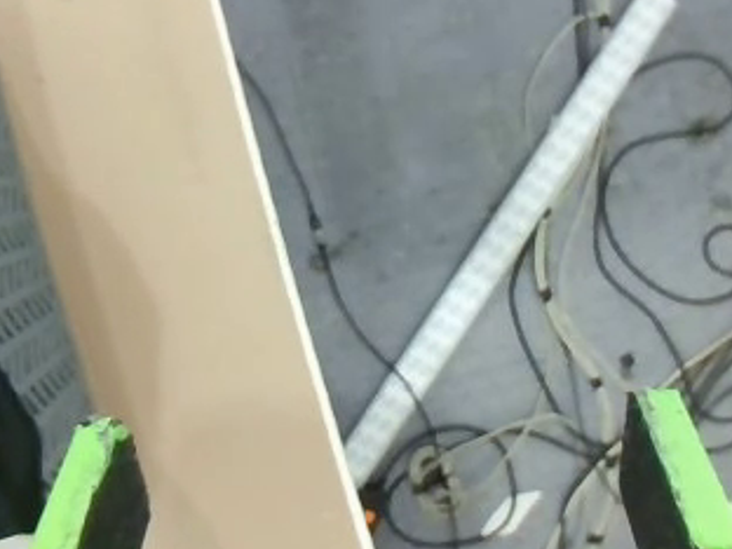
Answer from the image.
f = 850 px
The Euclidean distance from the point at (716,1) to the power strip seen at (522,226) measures 51.2 centimetres.
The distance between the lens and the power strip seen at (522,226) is 130.5 centimetres.
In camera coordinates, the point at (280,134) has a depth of 129.5 centimetres.
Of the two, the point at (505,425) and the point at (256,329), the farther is the point at (505,425).
